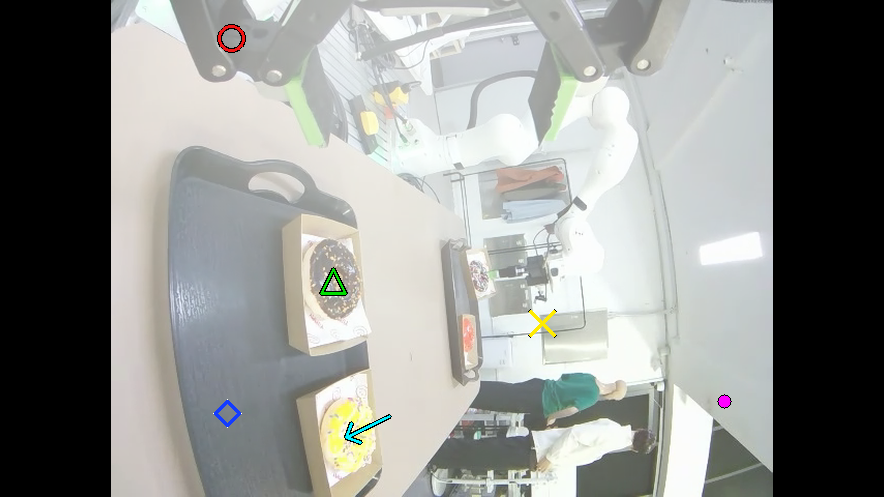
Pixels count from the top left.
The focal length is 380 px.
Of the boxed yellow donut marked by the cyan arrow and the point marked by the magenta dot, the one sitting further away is the point marked by the magenta dot.
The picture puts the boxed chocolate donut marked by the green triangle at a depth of 15.8 inches.
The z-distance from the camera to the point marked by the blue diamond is 10.3 inches.
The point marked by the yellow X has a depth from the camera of 163.6 inches.
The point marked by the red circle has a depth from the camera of 3.1 inches.
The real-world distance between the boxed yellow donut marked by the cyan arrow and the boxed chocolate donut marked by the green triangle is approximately 7.1 inches.
